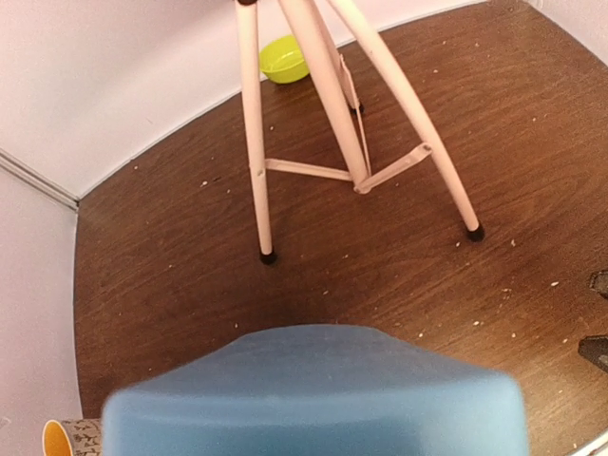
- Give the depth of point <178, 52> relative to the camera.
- 47.1 cm
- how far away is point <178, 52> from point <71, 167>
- 36.3 cm
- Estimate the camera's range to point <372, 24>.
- 51.8 cm
